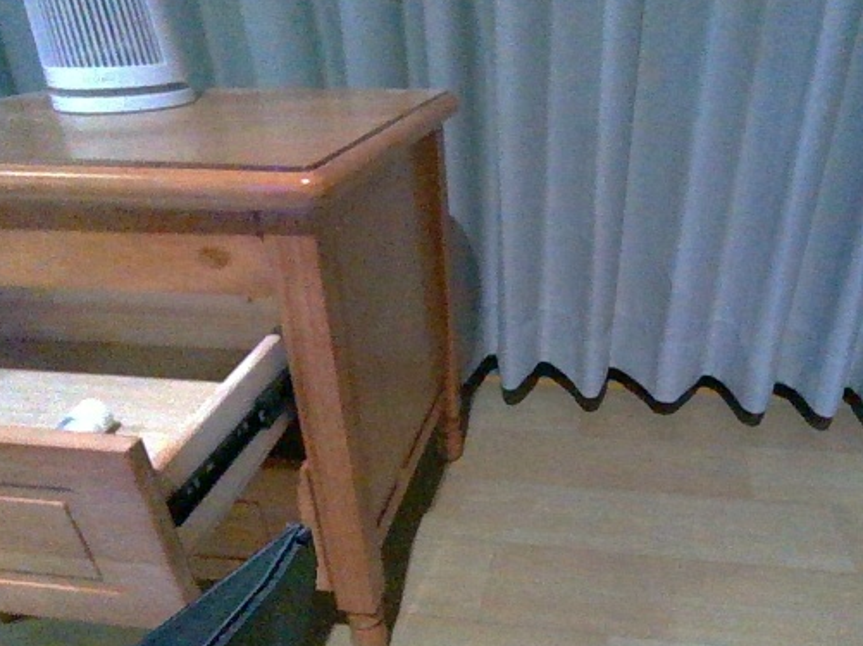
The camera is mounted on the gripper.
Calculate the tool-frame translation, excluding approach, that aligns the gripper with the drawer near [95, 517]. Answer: Shift 0.241 m left and 0.166 m down.
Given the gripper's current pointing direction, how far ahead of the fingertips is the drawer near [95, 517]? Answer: Roughly 0.204 m ahead of the tips.
